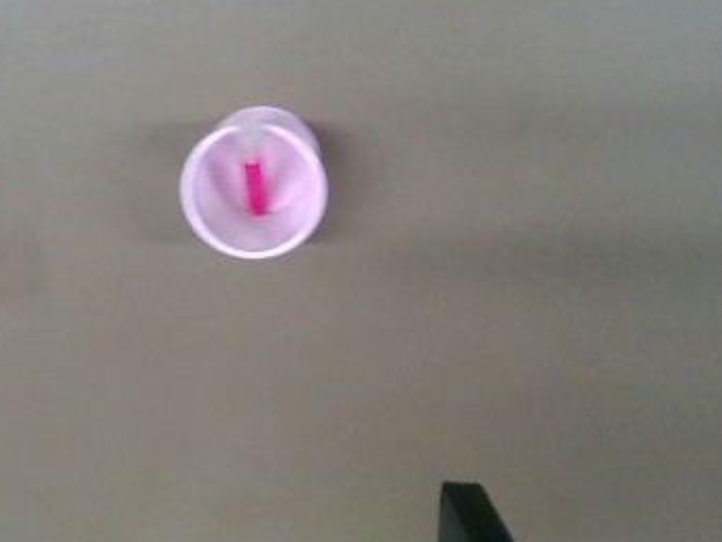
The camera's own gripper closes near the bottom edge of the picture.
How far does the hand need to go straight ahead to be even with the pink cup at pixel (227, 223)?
412 mm.
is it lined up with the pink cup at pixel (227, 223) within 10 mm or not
no
